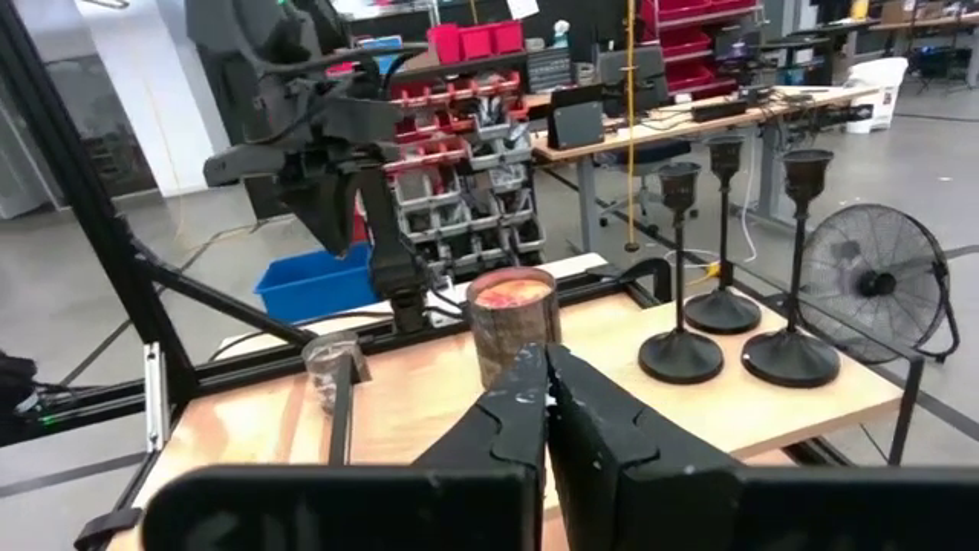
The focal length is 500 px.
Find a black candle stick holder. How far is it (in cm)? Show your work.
Position in the image: (722, 312)
Edge pixels: (722, 135), (722, 334)
Size in the image = 334 - 135 = 199 px
Physical size ≈ 17.4 cm
Distance = focal length * physical size / size in the image = 500 * 17.4 / 199 = 43.7 cm
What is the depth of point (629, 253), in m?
2.99
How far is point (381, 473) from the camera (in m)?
0.04
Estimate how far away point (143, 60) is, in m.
4.63
